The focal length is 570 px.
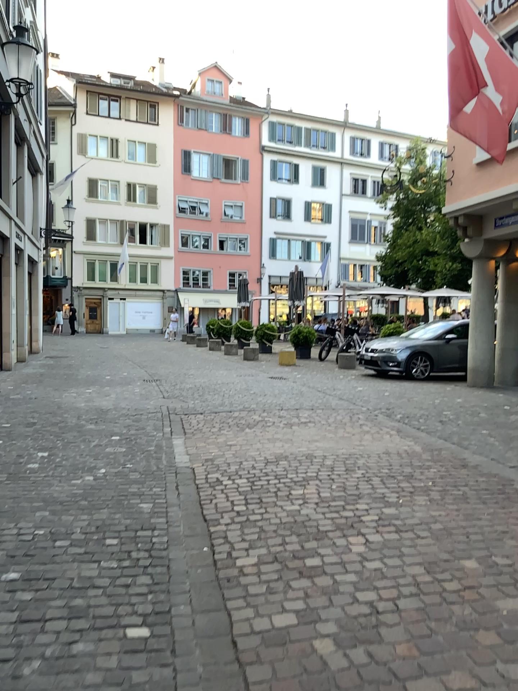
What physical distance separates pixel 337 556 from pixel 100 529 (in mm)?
1482

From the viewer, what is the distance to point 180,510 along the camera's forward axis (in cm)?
395

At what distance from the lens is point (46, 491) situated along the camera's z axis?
4.25 meters

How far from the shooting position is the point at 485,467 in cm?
494

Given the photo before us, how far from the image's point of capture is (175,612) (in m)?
2.59

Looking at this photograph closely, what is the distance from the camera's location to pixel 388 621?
2.47 m

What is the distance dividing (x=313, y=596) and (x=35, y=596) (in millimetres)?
1308

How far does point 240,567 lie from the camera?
3049mm

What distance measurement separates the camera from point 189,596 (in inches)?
108

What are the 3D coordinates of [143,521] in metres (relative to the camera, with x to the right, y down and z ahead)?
(-0.75, 1.19, 3.73)

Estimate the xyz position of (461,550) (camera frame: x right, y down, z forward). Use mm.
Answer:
(1135, 1187, 3203)

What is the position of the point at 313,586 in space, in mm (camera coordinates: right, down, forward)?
(270, 1213, 2811)

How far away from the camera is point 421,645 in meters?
2.28

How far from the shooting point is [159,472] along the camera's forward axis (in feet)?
15.8
